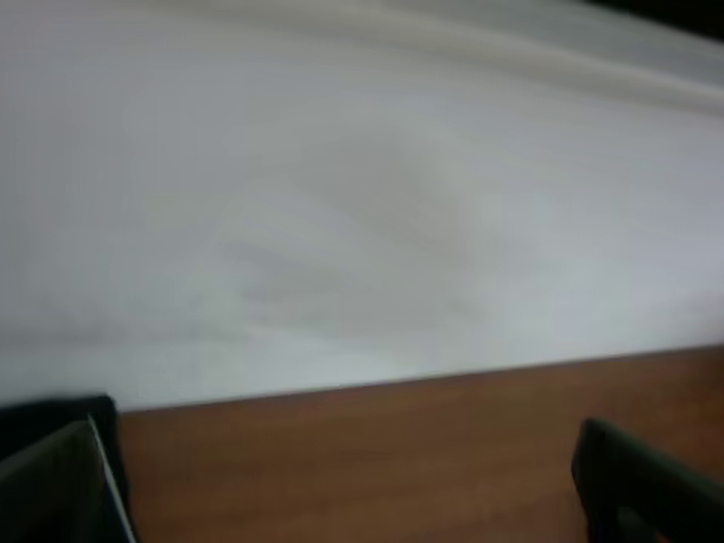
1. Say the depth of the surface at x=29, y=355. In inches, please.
Roughly 13.2 inches from the viewpoint.
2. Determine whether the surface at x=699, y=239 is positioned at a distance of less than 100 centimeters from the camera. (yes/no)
yes
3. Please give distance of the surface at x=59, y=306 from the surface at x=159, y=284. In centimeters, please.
Looks like 6.4 centimeters.
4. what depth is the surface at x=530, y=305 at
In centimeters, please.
Roughly 50.1 centimeters.
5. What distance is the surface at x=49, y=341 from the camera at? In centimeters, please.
Roughly 33.1 centimeters.
